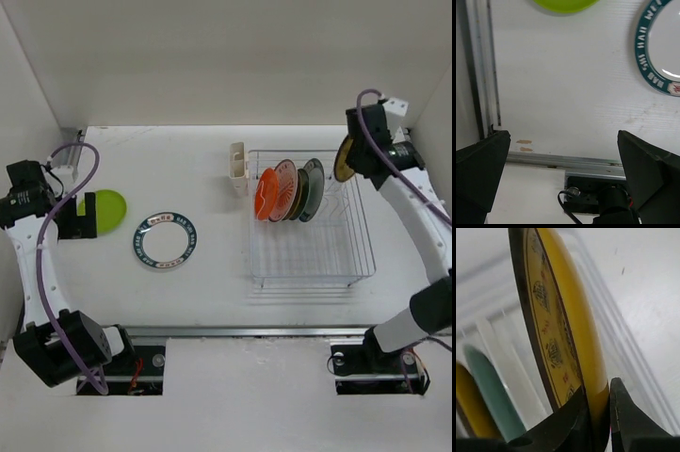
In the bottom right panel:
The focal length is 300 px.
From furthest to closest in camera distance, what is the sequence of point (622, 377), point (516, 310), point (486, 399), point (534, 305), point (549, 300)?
point (516, 310) > point (622, 377) > point (486, 399) > point (534, 305) > point (549, 300)

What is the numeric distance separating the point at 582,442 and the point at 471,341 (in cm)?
39.2

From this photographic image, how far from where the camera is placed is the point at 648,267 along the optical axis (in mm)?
421

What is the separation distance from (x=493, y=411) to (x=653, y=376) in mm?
216

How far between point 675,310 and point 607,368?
126 millimetres

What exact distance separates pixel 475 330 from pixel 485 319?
0.020 m

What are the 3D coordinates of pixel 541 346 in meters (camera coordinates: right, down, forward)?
(-0.019, 0.005, 0.227)

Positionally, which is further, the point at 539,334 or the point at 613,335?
the point at 613,335

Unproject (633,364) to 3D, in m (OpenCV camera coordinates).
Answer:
(0.091, 0.033, 0.404)

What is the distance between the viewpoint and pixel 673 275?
0.413 meters

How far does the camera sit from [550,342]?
21.0cm

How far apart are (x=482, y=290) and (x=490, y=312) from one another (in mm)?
34

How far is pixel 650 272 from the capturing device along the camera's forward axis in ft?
1.374

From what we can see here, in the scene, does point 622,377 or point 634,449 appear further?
point 622,377

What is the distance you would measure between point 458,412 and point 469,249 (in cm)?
26.7

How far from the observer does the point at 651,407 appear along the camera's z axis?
1.289 ft

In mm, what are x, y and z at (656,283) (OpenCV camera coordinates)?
(126, -81, 415)

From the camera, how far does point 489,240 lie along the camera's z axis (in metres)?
0.464

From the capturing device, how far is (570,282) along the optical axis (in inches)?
4.65

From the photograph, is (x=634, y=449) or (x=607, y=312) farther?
(x=607, y=312)

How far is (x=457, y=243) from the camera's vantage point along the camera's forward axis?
472 millimetres

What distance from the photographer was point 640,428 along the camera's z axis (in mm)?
81

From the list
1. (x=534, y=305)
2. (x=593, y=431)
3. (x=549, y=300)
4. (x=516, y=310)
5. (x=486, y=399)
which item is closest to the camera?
(x=593, y=431)
